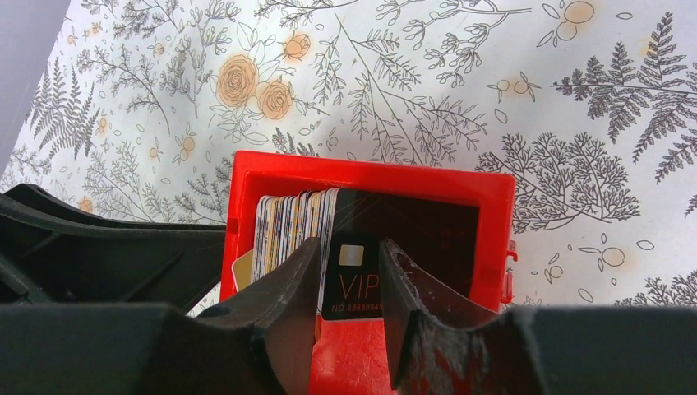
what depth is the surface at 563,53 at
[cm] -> The camera is 17.8 cm from the surface at 563,53.
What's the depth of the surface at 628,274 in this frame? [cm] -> Roughly 16.6 cm.
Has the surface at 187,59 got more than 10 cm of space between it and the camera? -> Yes
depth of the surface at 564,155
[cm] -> Close to 17.7 cm.
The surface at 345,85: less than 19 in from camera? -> Yes
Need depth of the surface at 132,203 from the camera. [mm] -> That's 312 mm.
